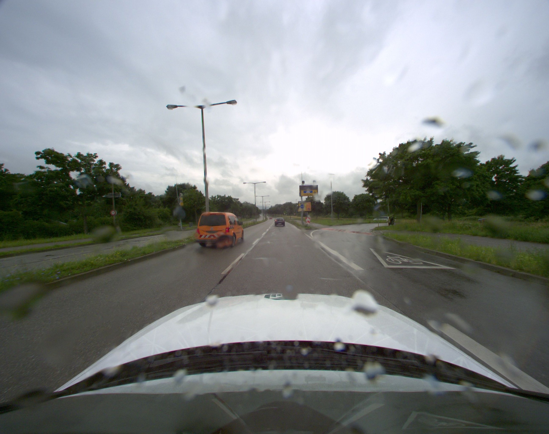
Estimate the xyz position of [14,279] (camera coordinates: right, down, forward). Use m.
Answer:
(-5.32, 1.27, 4.14)

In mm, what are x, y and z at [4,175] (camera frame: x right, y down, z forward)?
(-44229, -6349, 33207)

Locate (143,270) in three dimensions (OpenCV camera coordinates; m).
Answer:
(-3.96, 1.60, 6.05)

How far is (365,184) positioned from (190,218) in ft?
148

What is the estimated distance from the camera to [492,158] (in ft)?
122

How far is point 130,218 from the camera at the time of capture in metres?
38.0

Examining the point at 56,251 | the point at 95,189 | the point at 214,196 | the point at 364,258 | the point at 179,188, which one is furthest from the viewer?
the point at 214,196

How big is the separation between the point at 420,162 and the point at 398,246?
20126 millimetres

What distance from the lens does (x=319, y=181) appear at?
93.5ft

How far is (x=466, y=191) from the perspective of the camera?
28393mm

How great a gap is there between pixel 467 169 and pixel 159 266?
3477cm

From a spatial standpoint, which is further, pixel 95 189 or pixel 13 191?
pixel 13 191

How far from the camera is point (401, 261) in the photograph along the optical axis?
6949 mm

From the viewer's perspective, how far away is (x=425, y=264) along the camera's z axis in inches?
253

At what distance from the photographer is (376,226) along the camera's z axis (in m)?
27.3

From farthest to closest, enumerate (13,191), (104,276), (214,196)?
(214,196) → (13,191) → (104,276)

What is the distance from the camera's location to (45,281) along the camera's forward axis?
4.46m

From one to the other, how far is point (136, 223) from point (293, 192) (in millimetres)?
31304

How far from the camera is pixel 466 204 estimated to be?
30786mm

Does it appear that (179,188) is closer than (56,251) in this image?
No

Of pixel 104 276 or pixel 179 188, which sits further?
pixel 179 188

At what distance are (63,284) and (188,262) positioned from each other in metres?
2.96

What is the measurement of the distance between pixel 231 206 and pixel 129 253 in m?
67.5
